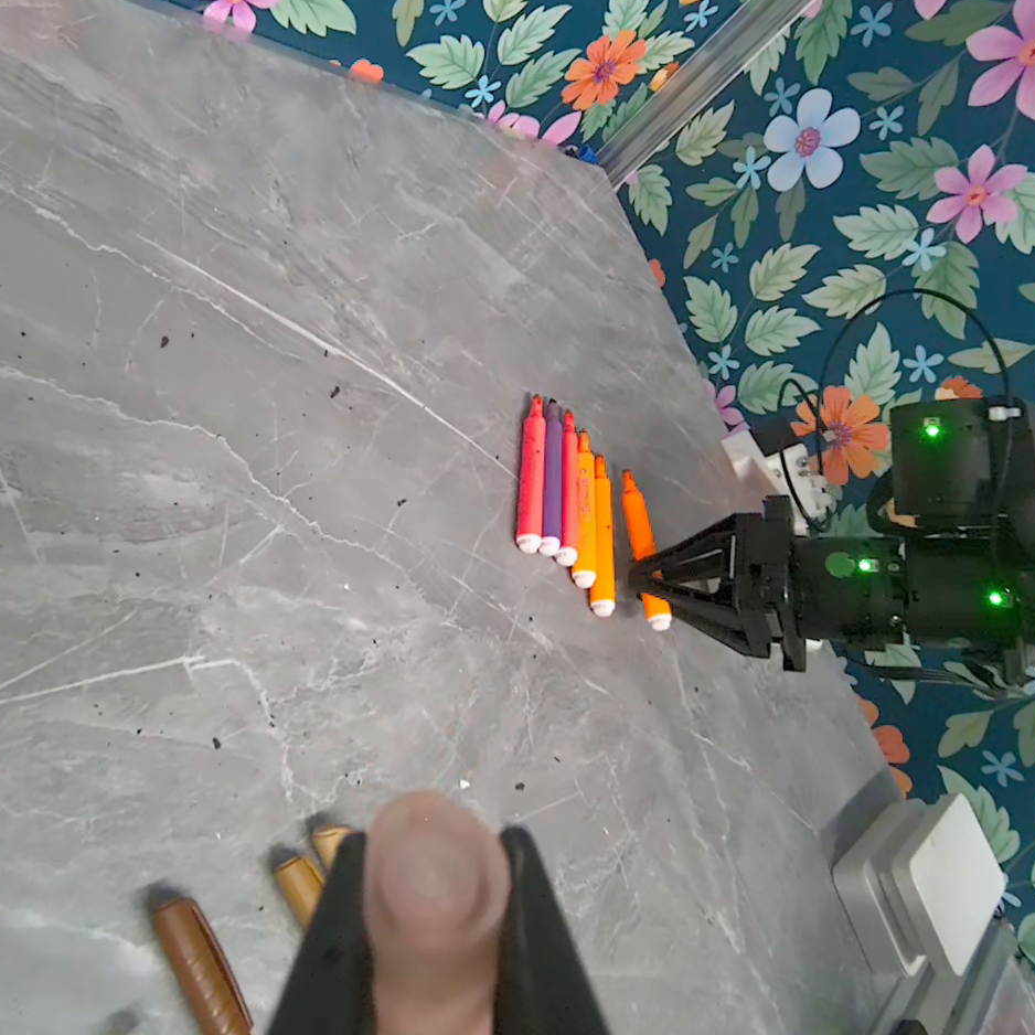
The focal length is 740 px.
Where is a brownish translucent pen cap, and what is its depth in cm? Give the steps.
Location: (437, 864)
Endpoints: (367, 936), (497, 941)
Size in the image = sqrt((497 - 367)^2 + (941 - 936)^2) = 130 px
Real size: about 1.3 cm
Depth = focal length * real size / size in the image = 740 * 1.3 / 130 = 7.4 cm
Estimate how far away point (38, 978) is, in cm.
23.9
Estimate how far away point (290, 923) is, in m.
0.29
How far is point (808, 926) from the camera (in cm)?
49.1
